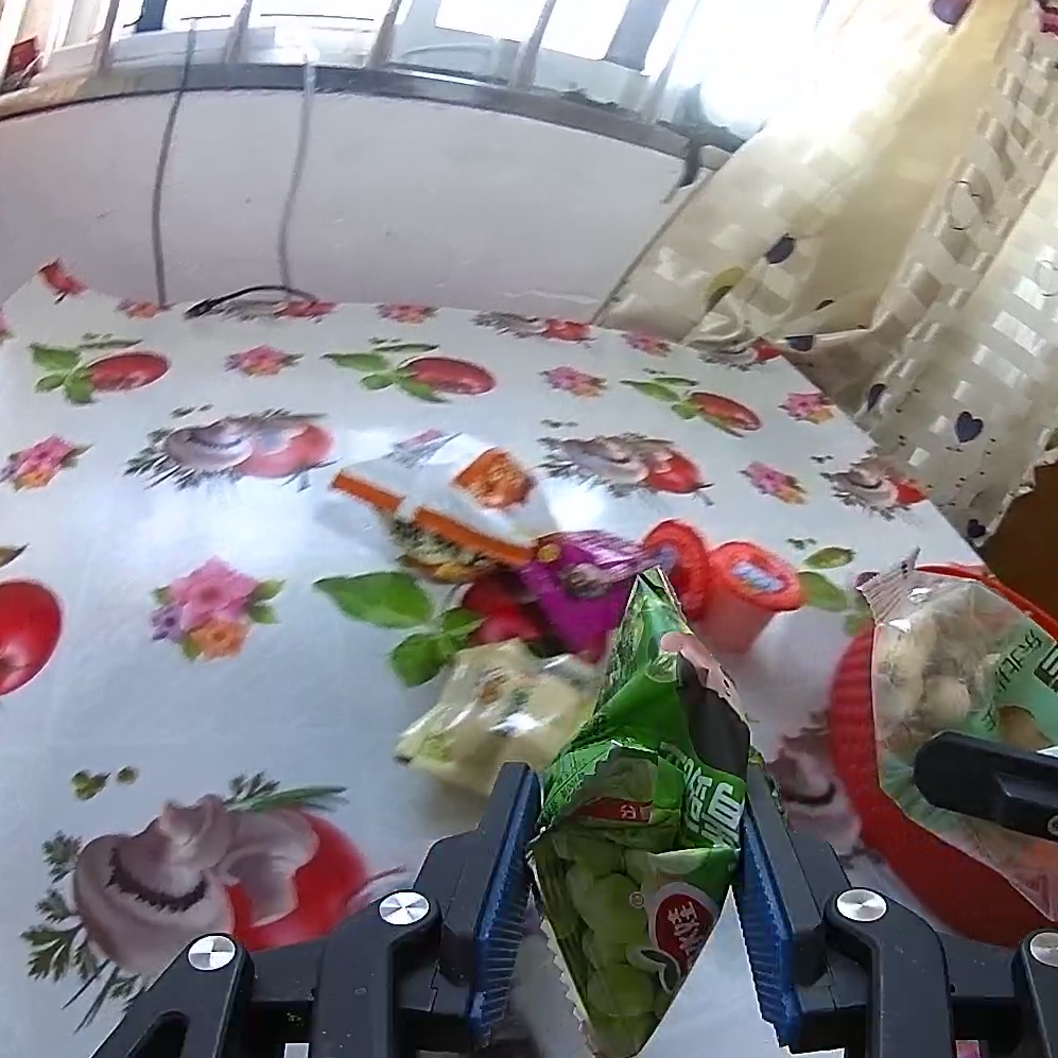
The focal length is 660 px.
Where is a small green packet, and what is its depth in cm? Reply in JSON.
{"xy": [637, 842], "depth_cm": 9.9}
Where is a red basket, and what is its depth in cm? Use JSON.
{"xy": [960, 889], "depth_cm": 19.7}
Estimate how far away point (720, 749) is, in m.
0.11
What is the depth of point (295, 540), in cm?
24.6
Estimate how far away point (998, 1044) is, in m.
0.06
